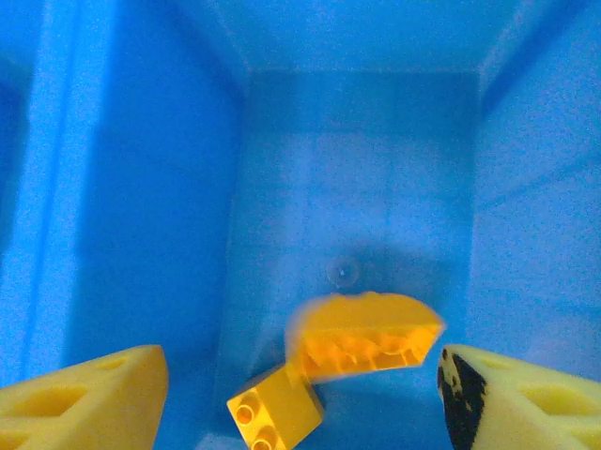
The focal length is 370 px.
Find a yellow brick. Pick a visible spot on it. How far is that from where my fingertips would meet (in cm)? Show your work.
Where the fingertips would meet: at (302, 365), depth ~ 9.3 cm
Yellow brick: at (276, 412), depth ~ 16.6 cm
Ahead = object depth - fingertip depth = 16.6 - 9.3 = 7.3 cm
Right of the fingertips ~ -1.0 cm
Down from the fingertips ~ 4.9 cm
Straight-line distance = sqrt(ahead**2 + right**2 + down**2) = sqrt(7.3**2 + (-1.0)**2 + 4.9**2) = 8.8 cm
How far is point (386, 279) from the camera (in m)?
0.19
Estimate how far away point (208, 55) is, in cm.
16.0
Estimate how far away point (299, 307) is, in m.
0.20
